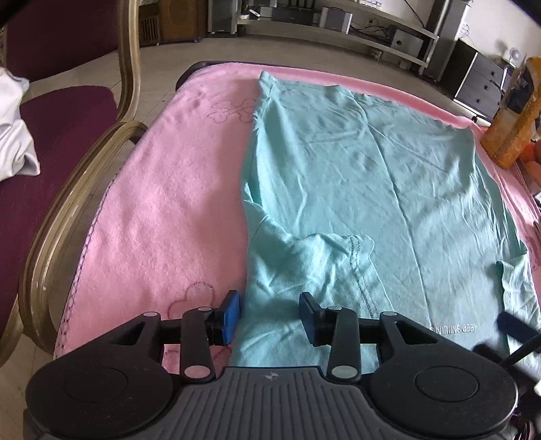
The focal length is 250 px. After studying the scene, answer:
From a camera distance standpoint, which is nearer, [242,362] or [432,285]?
[242,362]

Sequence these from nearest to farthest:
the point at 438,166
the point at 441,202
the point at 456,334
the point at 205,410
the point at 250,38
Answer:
the point at 205,410, the point at 456,334, the point at 441,202, the point at 438,166, the point at 250,38

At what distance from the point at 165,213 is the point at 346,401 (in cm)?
18.7

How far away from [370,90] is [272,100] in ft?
0.67

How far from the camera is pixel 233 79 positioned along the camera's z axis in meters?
0.33

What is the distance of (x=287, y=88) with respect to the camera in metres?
0.32

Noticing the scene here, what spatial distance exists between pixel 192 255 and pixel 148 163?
116 millimetres

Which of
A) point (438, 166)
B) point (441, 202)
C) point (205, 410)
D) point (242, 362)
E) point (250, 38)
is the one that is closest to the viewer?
point (205, 410)

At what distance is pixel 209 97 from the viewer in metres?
0.29

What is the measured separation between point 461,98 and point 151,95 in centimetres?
236.4

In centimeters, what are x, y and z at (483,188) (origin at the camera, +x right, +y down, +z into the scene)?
(30.3, -7.3, 26.1)

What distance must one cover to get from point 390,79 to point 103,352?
6.767 ft

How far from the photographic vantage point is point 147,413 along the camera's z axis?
0.137 ft

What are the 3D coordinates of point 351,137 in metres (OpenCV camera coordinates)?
(0.092, -0.118, 0.267)

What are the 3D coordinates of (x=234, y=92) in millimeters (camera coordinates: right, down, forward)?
(-53, -203, 305)

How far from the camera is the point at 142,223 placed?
185 millimetres

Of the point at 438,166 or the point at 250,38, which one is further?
the point at 250,38

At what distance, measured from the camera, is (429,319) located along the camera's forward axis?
6.39 inches

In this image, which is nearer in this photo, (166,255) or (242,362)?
(242,362)

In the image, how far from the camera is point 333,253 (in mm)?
183

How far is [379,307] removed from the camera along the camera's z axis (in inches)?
6.48

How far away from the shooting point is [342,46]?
1631mm

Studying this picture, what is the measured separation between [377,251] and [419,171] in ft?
0.47
